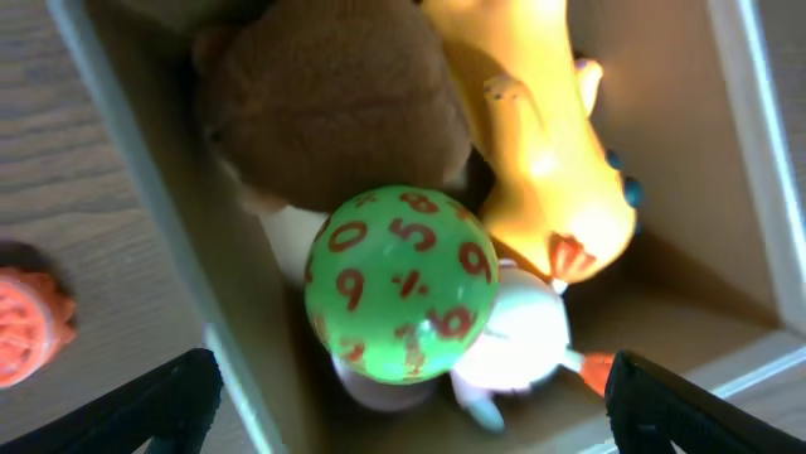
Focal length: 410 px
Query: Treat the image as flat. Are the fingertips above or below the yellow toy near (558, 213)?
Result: below
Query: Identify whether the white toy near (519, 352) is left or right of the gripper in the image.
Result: right
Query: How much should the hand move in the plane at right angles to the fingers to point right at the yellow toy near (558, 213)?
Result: right by 6.0 cm, up by 0.7 cm
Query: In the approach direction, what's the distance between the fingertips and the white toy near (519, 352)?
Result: 4.5 cm
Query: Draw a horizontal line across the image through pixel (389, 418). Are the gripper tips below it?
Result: no
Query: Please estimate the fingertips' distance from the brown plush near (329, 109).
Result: 8.3 cm
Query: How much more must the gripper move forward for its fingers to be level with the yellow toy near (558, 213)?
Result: 7.4 cm
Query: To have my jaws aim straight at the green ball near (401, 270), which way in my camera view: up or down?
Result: up
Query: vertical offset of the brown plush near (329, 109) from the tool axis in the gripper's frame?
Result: up by 4.9 cm
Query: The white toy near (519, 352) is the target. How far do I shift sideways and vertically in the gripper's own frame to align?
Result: right by 4.3 cm, down by 3.6 cm
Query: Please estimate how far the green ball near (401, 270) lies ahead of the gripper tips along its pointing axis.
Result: 2.6 cm
